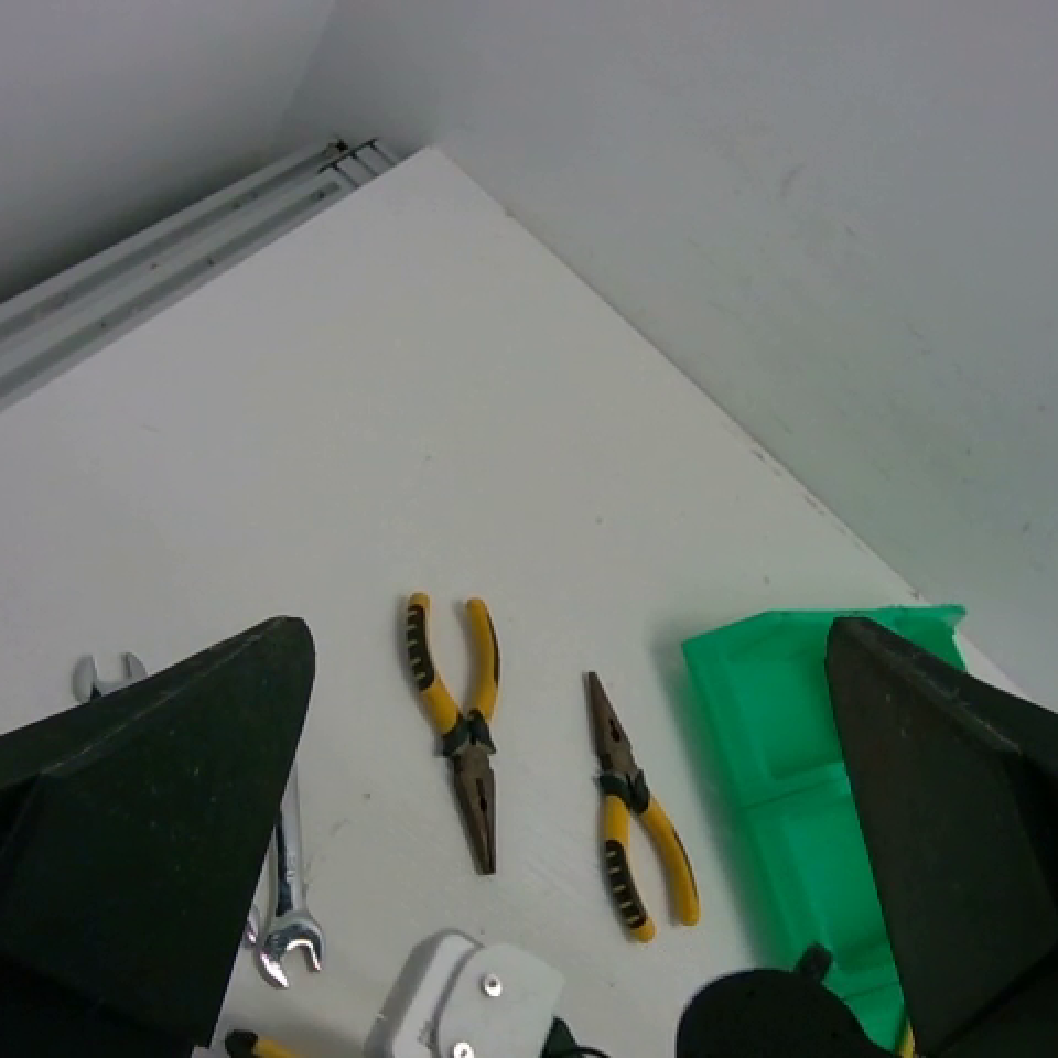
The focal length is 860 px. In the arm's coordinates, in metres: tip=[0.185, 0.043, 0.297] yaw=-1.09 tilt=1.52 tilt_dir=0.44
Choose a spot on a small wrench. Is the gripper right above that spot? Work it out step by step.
Small wrench: pixel (294, 926)
Spot straight below the gripper: (164, 938)
Gap right in the picture ≈ 0.054 m
Gap up in the picture ≈ 0.011 m
Picture right, in the arm's axes = (cos(yaw), sin(yaw)) = (cos(-1.09), sin(-1.09)) = (0.462, -0.887)
Picture up, in the arm's axes = (-sin(yaw), cos(yaw)) = (0.887, 0.462)
Move = gap right * picture right + gap up * picture up = 0.054 * (0.462, -0.887) + 0.011 * (0.887, 0.462) = (0.035, -0.043) m
Target = tip + move = (0.185, 0.043) + (0.035, -0.043) = (0.220, 0.000) m
Distance to move = sqrt(0.035^2 + (-0.043)^2) = 0.055 m
Lined up (within 0.02 m)? 0.055 >= 0.02, so no
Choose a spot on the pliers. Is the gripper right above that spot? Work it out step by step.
Pliers: pixel (466, 732)
Spot straight below the gripper: (164, 938)
Gap right in the picture ≈ 0.127 m
Gap up in the picture ≈ 0.121 m
Picture right, in the arm's axes = (cos(yaw), sin(yaw)) = (cos(-1.09), sin(-1.09)) = (0.462, -0.887)
Picture up, in the arm's axes = (-sin(yaw), cos(yaw)) = (0.887, 0.462)
Move = gap right * picture right + gap up * picture up = 0.127 * (0.462, -0.887) + 0.121 * (0.887, 0.462) = (0.166, -0.057) m
Target = tip + move = (0.185, 0.043) + (0.166, -0.057) = (0.351, -0.014) m
Distance to move = sqrt(0.166^2 + (-0.057)^2) = 0.176 m
Lined up (within 0.02 m)? 0.176 >= 0.02, so no
